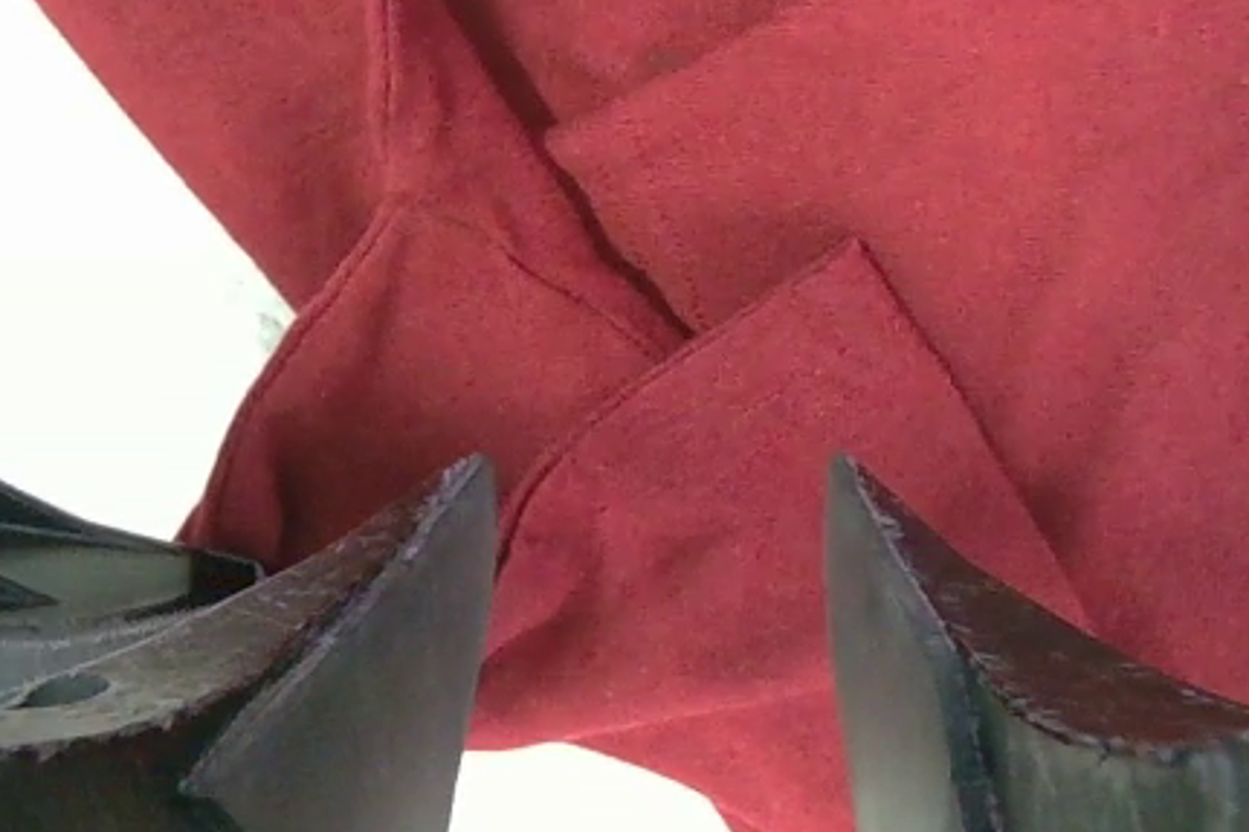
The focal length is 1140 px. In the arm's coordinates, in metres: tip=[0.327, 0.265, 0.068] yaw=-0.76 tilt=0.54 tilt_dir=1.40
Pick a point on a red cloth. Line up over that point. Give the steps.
Red cloth: pixel (1030, 82)
Spot straight below the gripper: (739, 367)
Error right in the picture: about 0.039 m
Error up in the picture: about 0.046 m
Picture right, in the arm's axes = (cos(yaw), sin(yaw)) = (cos(-0.76), sin(-0.76)) = (0.725, -0.689)
Picture up, in the arm's axes = (-sin(yaw), cos(yaw)) = (0.689, 0.725)
Move = error right * picture right + error up * picture up = 0.039 * (0.725, -0.689) + 0.046 * (0.689, 0.725) = (0.060, 0.006) m
New position = tip + move = (0.327, 0.265) + (0.060, 0.006) = (0.387, 0.271) m
Distance to move = sqrt(0.060^2 + 0.006^2) = 0.060 m
Lined up before moving (within 0.02 m)? 0.060 >= 0.02, so no
